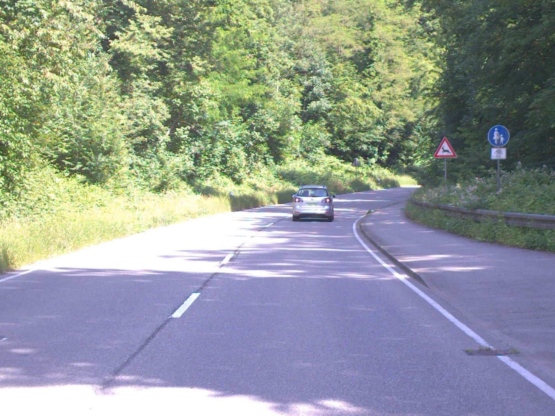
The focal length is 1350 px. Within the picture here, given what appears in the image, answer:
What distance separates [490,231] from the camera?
115 feet

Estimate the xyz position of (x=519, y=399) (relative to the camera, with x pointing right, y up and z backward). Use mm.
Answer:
(1858, -1464, -10336)

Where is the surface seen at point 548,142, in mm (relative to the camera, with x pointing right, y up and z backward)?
(10989, 2636, -54704)

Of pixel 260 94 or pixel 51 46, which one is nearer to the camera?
pixel 51 46

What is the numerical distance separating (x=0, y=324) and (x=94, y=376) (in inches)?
186

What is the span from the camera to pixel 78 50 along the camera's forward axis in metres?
34.6

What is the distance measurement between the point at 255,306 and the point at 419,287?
4804 millimetres

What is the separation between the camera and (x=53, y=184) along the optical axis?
41.7 m

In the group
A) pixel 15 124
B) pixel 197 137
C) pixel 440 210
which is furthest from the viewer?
pixel 197 137

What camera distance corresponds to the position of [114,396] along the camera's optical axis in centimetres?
1025

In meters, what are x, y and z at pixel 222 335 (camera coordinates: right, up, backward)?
(-0.60, -1.38, -14.72)

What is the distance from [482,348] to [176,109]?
168ft

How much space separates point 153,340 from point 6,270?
418 inches

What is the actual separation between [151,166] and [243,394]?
54997mm

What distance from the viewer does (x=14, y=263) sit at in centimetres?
2468

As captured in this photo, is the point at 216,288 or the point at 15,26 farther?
the point at 15,26

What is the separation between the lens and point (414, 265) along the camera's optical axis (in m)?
26.7

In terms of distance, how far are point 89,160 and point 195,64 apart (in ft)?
46.2

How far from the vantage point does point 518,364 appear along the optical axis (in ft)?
41.5

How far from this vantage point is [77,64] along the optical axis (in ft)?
114

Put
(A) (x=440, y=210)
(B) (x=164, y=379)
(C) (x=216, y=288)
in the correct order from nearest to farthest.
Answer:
(B) (x=164, y=379)
(C) (x=216, y=288)
(A) (x=440, y=210)

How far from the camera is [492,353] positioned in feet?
43.6

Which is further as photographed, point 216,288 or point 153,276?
point 153,276
